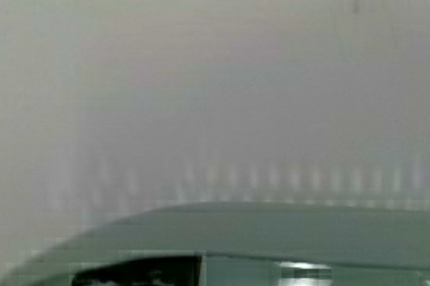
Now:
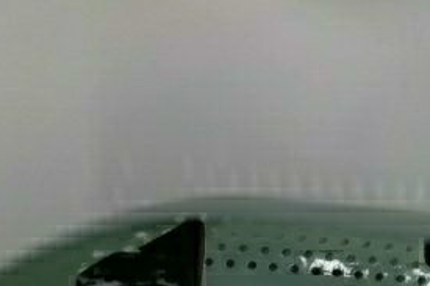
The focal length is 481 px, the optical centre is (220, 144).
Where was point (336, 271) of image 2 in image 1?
out of view
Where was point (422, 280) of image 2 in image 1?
out of view
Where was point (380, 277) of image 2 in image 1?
out of view
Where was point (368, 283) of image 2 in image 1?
out of view
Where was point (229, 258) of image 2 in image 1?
out of view
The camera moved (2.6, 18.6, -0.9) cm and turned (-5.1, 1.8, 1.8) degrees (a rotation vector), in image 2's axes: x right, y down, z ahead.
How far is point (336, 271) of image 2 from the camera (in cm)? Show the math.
Same point in image 1: out of view, so can't triangulate
Estimated depth ~ 18.2 cm
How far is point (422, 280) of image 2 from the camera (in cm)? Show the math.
Same point in image 1: out of view, so can't triangulate
Estimated depth ~ 18.0 cm
